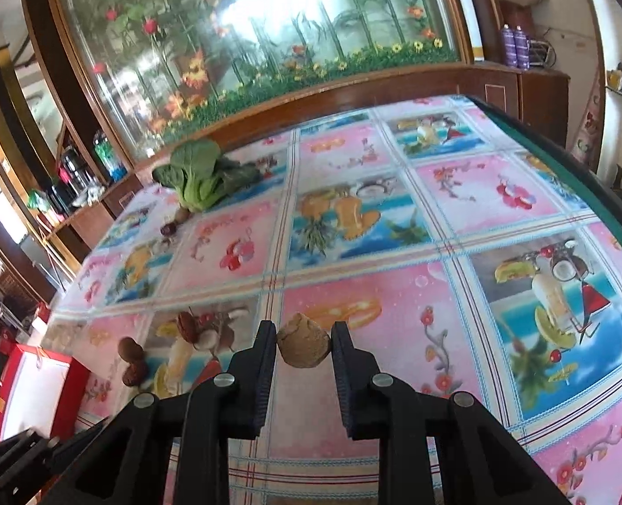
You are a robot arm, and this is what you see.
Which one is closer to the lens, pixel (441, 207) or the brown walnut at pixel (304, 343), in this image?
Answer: the brown walnut at pixel (304, 343)
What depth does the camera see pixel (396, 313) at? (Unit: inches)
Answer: 6.4 in
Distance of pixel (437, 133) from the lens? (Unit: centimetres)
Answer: 32.3 cm
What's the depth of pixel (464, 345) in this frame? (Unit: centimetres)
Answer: 13.2 cm
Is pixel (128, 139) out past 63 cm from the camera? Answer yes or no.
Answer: yes
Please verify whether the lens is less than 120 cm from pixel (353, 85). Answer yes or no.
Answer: yes
